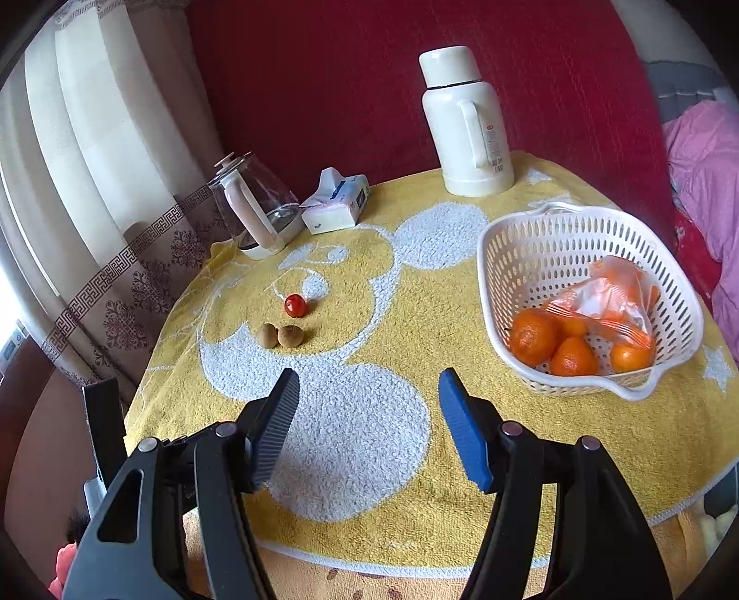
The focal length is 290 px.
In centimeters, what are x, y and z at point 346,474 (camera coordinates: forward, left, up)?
(18.4, 1.5, -12.8)

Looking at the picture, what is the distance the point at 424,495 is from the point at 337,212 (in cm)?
42.0

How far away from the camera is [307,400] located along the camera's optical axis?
250 millimetres

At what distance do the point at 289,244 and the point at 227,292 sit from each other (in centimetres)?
14.7

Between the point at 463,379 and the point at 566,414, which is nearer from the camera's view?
the point at 566,414

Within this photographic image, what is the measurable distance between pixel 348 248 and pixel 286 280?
104mm

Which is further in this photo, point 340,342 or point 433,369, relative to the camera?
point 340,342

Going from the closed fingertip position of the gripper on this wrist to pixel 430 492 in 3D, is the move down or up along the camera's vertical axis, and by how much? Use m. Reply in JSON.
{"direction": "down", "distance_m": 0.089}

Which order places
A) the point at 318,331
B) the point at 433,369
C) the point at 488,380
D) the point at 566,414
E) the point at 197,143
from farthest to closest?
the point at 197,143
the point at 318,331
the point at 433,369
the point at 488,380
the point at 566,414

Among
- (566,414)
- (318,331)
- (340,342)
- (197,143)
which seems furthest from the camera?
(197,143)

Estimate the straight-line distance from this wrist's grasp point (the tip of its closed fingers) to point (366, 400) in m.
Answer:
0.109

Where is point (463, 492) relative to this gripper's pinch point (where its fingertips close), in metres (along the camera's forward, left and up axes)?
(0.017, -0.062, -0.087)

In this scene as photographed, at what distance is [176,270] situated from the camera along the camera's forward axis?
2.491 ft

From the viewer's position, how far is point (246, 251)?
0.517 meters

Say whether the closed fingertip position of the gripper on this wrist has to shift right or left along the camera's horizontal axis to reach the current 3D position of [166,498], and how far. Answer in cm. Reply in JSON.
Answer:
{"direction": "left", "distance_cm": 5.8}

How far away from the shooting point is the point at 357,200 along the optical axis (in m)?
0.478

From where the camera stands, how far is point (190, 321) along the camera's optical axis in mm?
449

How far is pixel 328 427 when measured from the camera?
22.1 centimetres

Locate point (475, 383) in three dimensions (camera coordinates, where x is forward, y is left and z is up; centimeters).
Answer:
(20.3, -8.5, -6.2)

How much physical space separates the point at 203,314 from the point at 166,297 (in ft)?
1.388

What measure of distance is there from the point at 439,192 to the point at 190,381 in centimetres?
49.7

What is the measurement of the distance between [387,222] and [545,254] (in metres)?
0.263

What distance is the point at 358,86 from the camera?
750 millimetres

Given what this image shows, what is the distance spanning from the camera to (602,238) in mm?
190

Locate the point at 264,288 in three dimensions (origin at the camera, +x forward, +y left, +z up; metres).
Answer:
(0.420, 0.158, 0.022)

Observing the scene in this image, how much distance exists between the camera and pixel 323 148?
0.913m

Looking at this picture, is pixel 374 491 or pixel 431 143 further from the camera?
pixel 431 143
